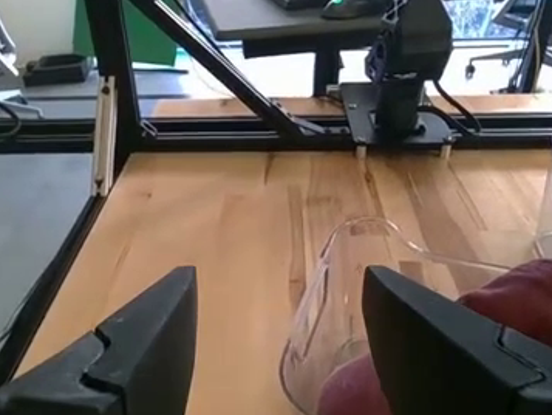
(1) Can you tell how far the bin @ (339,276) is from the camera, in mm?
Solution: 468
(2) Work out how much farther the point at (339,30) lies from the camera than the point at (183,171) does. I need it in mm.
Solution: 357
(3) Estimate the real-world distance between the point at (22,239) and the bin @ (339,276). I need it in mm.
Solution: 1861
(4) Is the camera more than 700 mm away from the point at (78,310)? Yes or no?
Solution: No.
